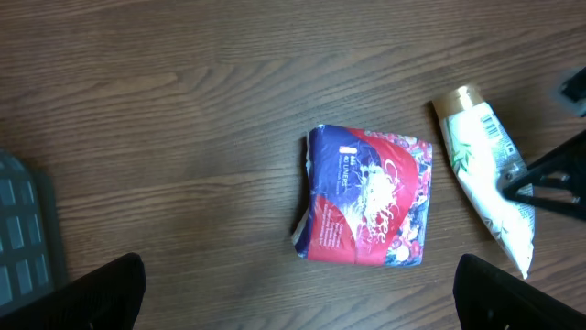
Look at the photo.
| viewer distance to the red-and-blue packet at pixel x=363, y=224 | 28.0 cm |
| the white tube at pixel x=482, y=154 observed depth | 31.4 cm |
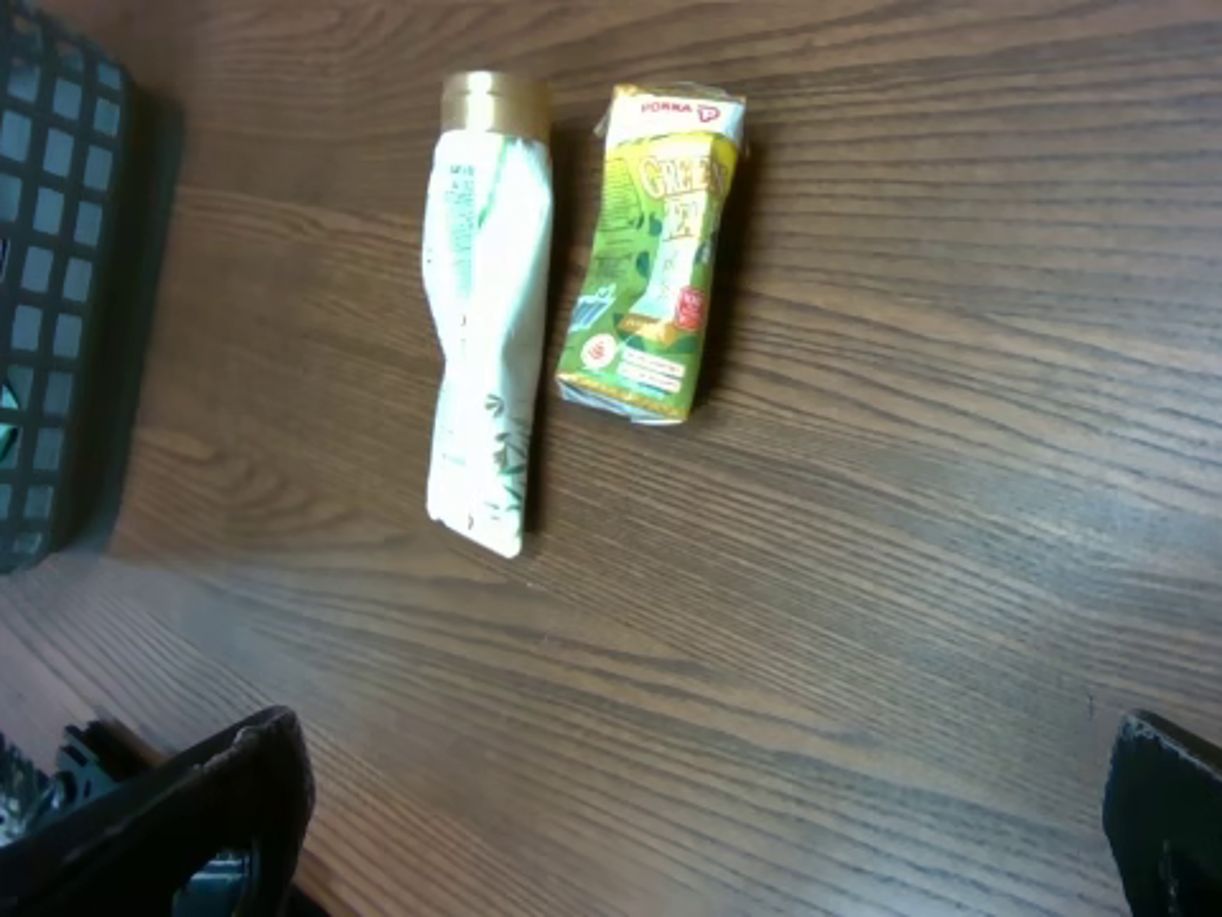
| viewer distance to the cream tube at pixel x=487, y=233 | 36.6 cm |
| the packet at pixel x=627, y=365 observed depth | 32.4 cm |
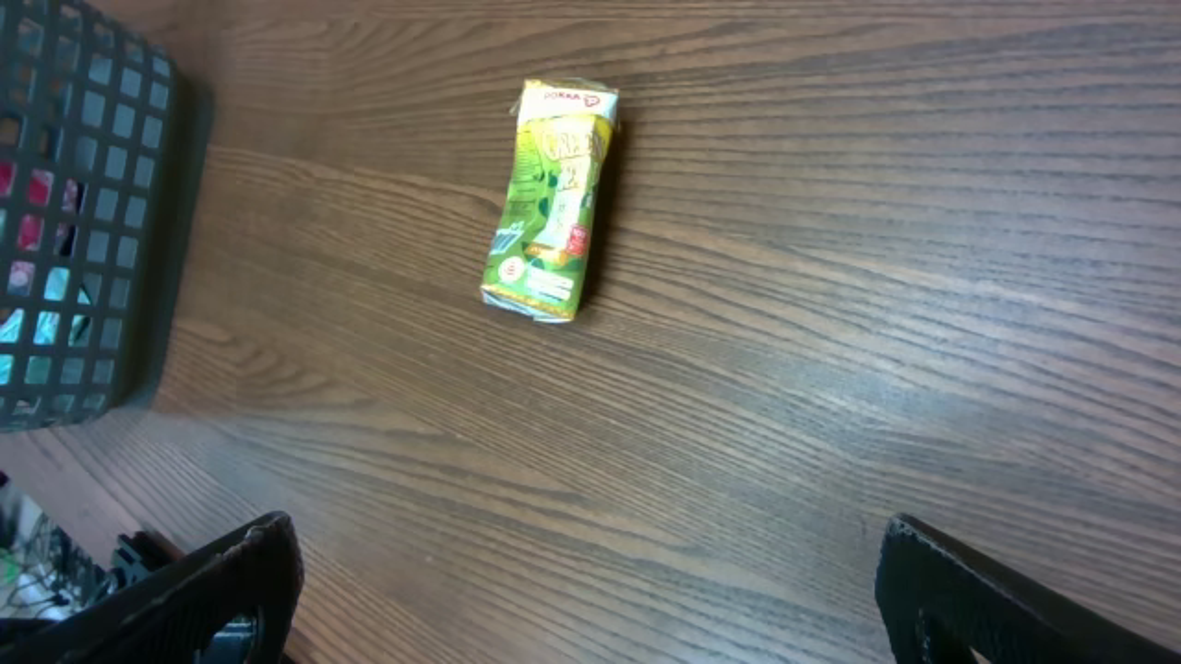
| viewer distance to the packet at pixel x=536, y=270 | 32.7 cm |
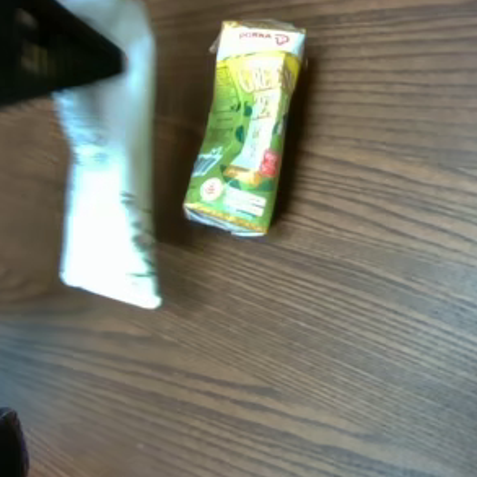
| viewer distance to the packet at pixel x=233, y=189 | 32.4 cm |
